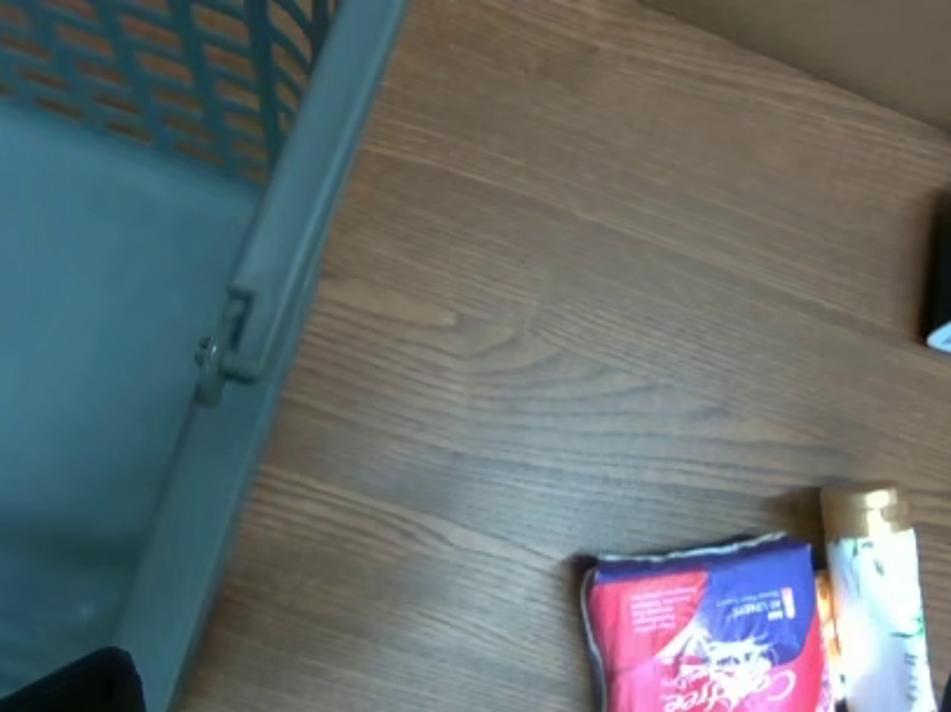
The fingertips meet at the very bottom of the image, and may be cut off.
Query: Estimate how far the gold cap at (865, 511) sits to the left or right of the gripper tips.
Result: Right: 0.195 metres.
Query: Let me know the depth of the gold cap at (865, 511).
Result: Approx. 0.440 metres.
